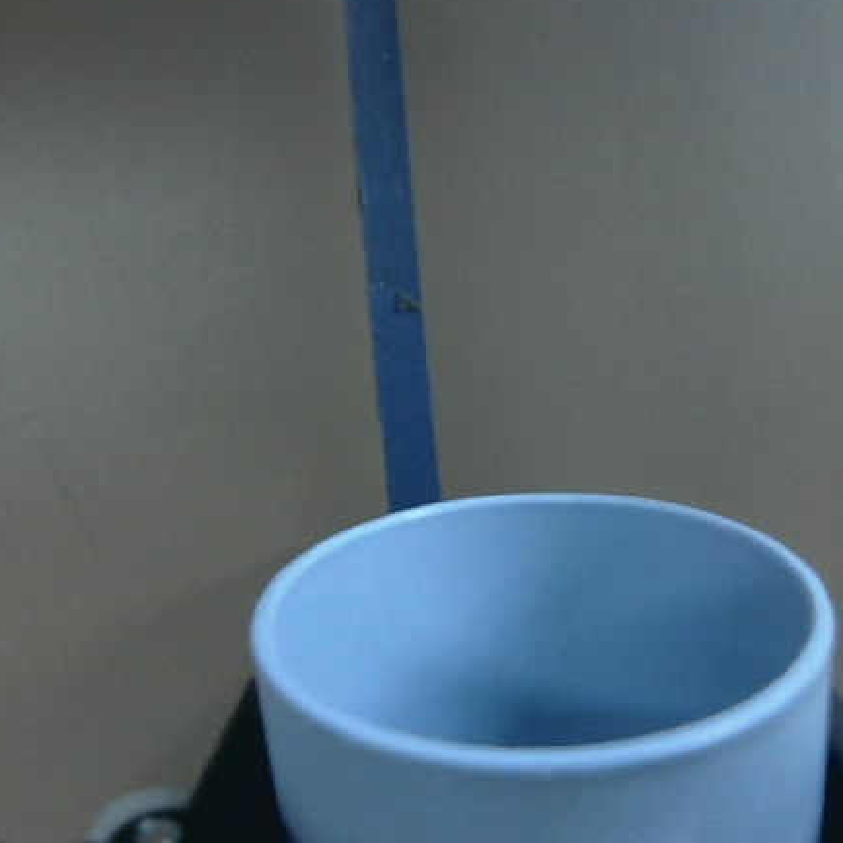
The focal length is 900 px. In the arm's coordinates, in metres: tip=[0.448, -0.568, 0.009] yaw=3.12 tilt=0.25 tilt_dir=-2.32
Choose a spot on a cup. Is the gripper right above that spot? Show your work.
Cup: pixel (532, 666)
Spot straight below the gripper: (527, 702)
Offset right in the picture: about 0.001 m
Offset up in the picture: about 0.007 m
Picture right, in the arm's axes = (cos(yaw), sin(yaw)) = (cos(3.12), sin(3.12)) = (-1.000, 0.022)
Picture up, in the arm's axes = (-sin(yaw), cos(yaw)) = (-0.022, -1.000)
Move = offset right * picture right + offset up * picture up = 0.001 * (-1.000, 0.022) + 0.007 * (-0.022, -1.000) = (-0.001, -0.007) m
Goal = tip + move = (0.448, -0.568) + (-0.001, -0.007) = (0.447, -0.575) m
Distance to move = sqrt((-0.001)^2 + (-0.007)^2) = 0.007 m
Lined up (within 0.02 m)? 0.007 < 0.02, so yes
